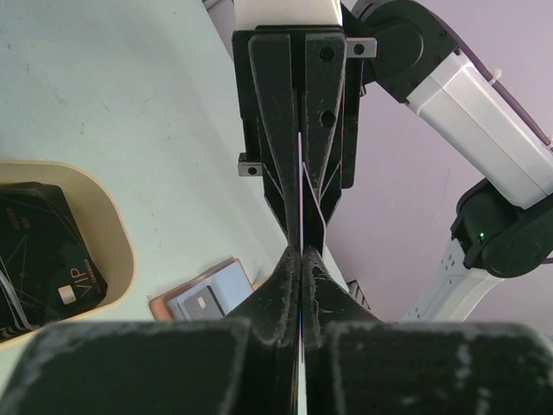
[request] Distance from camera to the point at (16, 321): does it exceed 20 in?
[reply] no
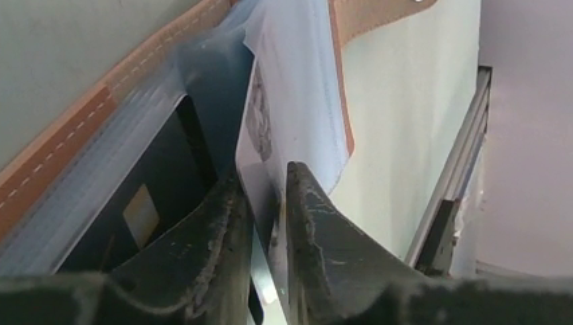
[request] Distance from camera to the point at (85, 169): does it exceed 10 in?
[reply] no
